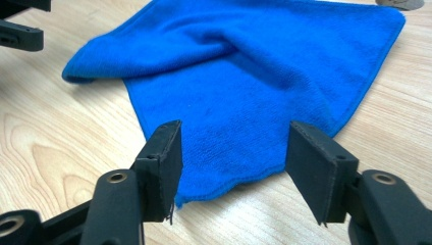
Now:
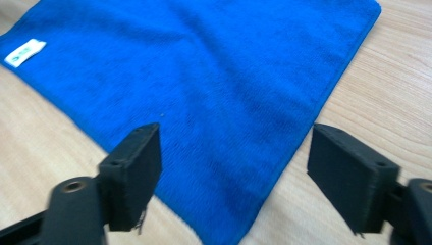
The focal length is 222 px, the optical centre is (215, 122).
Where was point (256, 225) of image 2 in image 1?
out of view
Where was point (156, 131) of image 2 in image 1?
on the gripper
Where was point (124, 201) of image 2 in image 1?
on the gripper
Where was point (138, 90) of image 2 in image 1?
hidden
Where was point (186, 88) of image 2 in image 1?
[213, 174]
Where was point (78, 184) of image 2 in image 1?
on the gripper
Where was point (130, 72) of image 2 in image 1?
hidden
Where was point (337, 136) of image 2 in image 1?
on the gripper
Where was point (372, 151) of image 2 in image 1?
on the gripper
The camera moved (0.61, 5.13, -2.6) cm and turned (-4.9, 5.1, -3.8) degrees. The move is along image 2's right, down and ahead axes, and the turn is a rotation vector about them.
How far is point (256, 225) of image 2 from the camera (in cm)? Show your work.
In image 1: out of view, so can't triangulate
Depth ≈ 12.9 cm
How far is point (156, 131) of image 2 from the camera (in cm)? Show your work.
In image 1: it moves with the camera, so can't triangulate
Depth ≈ 9.1 cm
